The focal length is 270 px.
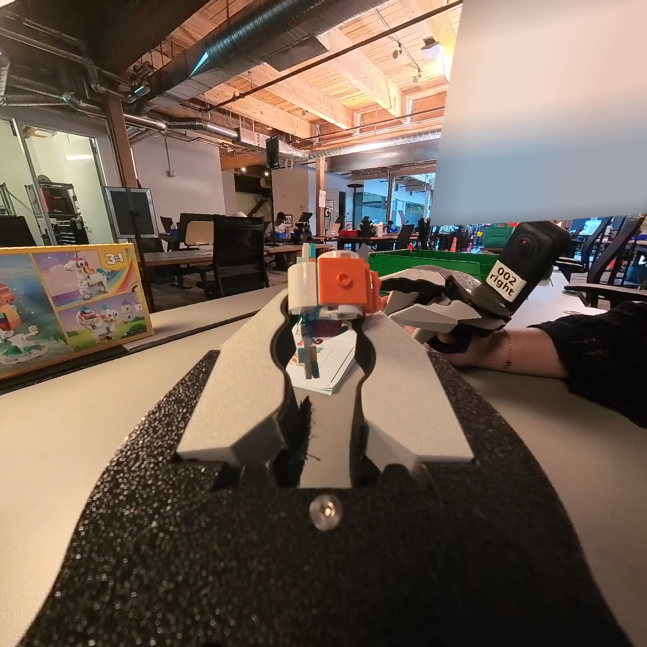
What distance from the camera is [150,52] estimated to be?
355.5cm

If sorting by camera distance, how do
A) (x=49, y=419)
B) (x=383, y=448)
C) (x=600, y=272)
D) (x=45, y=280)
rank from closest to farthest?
(x=383, y=448) → (x=49, y=419) → (x=45, y=280) → (x=600, y=272)

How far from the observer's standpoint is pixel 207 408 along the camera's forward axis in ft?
0.240

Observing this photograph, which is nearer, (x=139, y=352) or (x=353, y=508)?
(x=353, y=508)

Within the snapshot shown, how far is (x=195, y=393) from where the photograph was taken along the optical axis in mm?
78

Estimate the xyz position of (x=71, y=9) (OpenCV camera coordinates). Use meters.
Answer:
(-2.882, -3.600, 3.110)

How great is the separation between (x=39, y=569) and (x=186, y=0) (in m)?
4.101

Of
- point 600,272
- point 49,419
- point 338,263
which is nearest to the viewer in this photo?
point 338,263

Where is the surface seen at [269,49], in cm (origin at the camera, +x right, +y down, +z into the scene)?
(-53.5, -271.4, 268.8)

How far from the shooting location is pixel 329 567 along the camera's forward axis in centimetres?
4.3

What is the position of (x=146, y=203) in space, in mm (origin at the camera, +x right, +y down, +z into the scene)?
(-1159, -786, 1780)

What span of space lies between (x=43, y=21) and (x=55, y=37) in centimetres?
21.4

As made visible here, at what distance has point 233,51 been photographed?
2767 millimetres

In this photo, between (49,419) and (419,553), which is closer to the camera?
(419,553)

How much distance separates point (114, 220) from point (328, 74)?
15.672ft

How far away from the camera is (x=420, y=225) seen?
9.913 feet

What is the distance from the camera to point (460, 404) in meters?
0.075

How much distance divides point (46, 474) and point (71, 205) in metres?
6.432

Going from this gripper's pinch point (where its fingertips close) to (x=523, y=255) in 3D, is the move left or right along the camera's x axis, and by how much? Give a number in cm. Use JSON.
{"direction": "right", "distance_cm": 19.6}

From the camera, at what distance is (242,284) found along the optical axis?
2.315m

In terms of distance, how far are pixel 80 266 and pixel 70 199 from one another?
20.353ft

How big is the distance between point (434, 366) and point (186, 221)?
2.785m

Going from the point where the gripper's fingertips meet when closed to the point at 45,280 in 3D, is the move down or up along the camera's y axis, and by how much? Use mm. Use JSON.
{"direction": "up", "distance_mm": 35}

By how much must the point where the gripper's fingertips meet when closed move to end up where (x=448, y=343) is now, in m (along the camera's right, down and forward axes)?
(0.128, 0.035, 0.127)

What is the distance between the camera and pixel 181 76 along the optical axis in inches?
130.08

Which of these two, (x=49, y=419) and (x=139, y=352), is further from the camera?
(x=139, y=352)

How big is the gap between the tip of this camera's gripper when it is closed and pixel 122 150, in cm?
547.3
